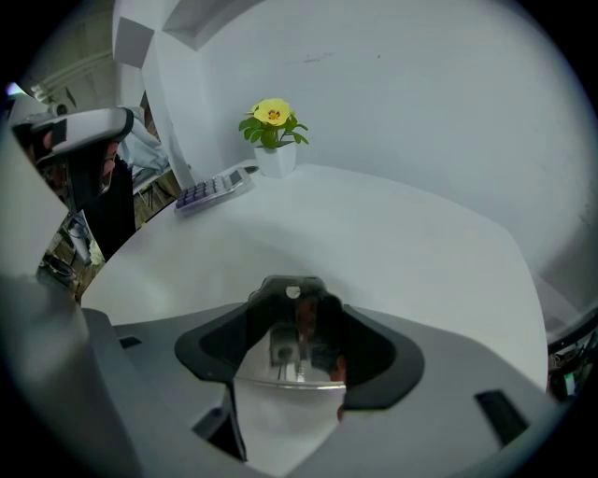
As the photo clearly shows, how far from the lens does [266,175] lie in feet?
1.01

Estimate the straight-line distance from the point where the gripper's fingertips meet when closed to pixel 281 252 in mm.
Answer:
69

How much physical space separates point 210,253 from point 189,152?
2.330ft

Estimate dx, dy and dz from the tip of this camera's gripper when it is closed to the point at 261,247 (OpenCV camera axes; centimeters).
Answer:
(-4.2, -3.7, 6.5)

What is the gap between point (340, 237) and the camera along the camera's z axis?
176mm

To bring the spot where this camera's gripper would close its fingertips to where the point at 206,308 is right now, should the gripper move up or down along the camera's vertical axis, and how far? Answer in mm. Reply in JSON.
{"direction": "down", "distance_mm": 23}

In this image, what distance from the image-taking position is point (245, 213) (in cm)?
22.0

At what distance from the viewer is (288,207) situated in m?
0.22

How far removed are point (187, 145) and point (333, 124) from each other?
0.67 m

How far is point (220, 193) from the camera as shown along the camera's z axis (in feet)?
0.76

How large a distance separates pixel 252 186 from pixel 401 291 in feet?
1.01

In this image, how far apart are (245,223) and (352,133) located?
0.38 m

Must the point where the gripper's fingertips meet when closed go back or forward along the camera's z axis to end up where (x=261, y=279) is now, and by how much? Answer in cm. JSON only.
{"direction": "forward", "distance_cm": 3.6}

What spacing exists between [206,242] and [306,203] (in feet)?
0.55

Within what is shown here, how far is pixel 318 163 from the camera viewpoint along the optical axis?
0.45 meters

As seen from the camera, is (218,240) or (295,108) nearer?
(218,240)

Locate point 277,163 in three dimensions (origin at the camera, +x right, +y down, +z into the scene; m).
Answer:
(-0.046, -0.145, 0.267)

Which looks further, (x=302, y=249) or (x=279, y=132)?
(x=279, y=132)

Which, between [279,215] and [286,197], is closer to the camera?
[279,215]

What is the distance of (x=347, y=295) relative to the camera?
0.416ft

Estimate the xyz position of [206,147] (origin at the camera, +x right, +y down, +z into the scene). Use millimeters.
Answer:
(-494, -461, 595)

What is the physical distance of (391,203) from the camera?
8.70 inches

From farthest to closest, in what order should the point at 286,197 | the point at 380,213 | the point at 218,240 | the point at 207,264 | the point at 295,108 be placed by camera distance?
1. the point at 295,108
2. the point at 286,197
3. the point at 380,213
4. the point at 218,240
5. the point at 207,264

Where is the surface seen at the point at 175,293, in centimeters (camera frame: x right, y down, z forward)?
(-14.9, 7.0, 12.8)

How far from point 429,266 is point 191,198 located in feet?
1.24

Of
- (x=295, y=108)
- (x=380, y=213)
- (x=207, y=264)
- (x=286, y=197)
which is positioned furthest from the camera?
(x=295, y=108)

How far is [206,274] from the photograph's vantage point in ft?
0.48
